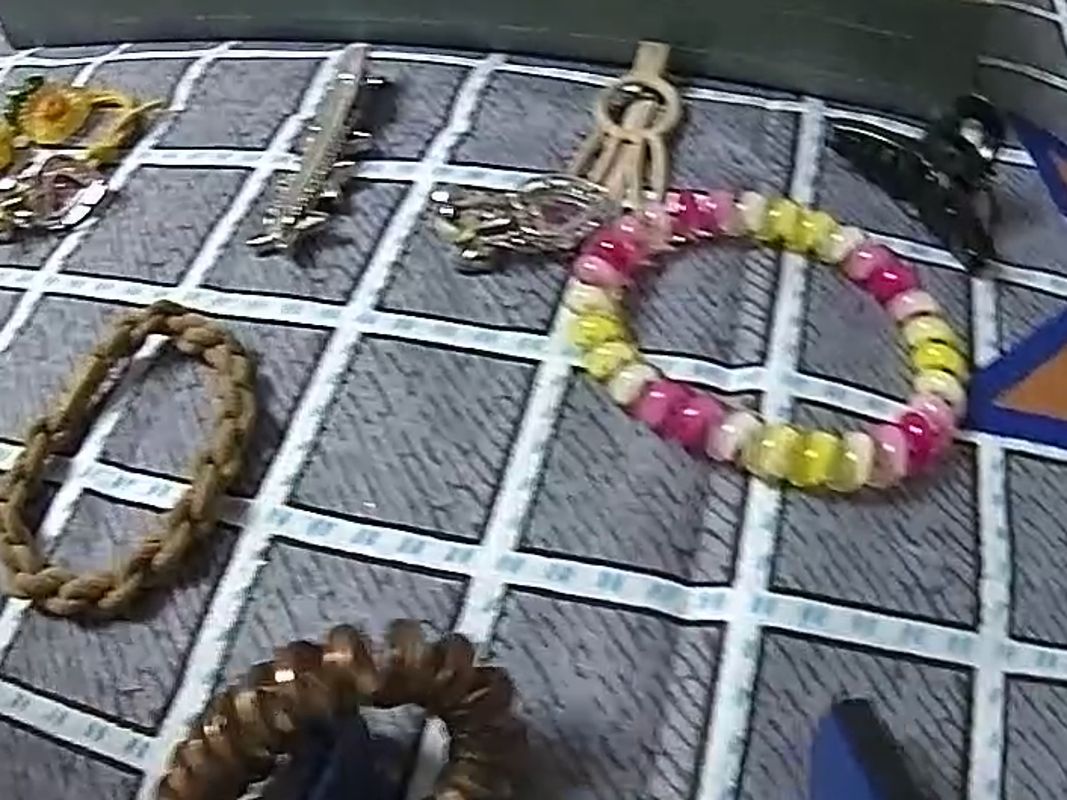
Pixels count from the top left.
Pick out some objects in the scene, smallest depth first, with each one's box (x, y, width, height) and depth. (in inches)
colorful beaded bracelet: [564, 191, 405, 304]; 5.7 in
black hair claw clip: [828, 94, 179, 175]; 6.7 in
silver hair clip: [431, 175, 190, 97]; 7.0 in
silver hair clip: [248, 44, 136, 212]; 7.1 in
beige cord keychain: [567, 42, 116, 167]; 7.8 in

